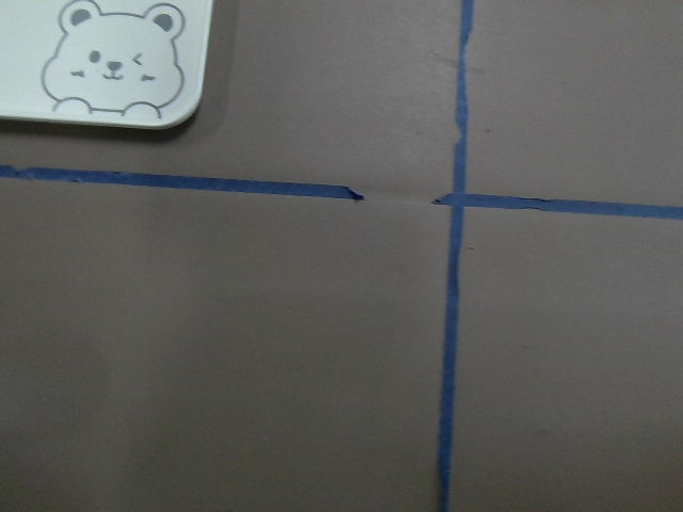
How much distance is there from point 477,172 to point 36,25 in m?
0.372

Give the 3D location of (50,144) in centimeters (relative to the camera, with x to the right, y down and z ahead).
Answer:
(-22.7, -8.5, 38.3)

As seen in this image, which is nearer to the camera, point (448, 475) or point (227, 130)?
point (448, 475)

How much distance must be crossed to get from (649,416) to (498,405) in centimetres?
11.1

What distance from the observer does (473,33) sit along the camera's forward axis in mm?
398

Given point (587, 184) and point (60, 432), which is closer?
point (60, 432)

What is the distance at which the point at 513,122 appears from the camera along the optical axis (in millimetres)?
388

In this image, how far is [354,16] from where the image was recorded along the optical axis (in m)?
0.399

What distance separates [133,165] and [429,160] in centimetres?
22.9

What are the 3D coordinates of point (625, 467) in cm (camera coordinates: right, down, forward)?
(20.4, 15.4, 35.5)

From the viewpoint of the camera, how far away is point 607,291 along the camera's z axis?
0.371m

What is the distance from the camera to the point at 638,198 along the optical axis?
0.381 m

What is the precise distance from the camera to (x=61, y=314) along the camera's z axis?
36.6 centimetres

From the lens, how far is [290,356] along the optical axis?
0.363 m

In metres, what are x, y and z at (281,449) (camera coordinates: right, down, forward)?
(-0.044, 0.140, 0.354)

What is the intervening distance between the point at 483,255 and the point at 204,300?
21.3 cm

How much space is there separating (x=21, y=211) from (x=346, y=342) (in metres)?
0.266

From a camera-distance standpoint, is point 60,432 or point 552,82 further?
point 552,82

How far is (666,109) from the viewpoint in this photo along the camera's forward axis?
0.391 meters

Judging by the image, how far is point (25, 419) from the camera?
1.167 ft

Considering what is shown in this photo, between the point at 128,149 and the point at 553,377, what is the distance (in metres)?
0.364
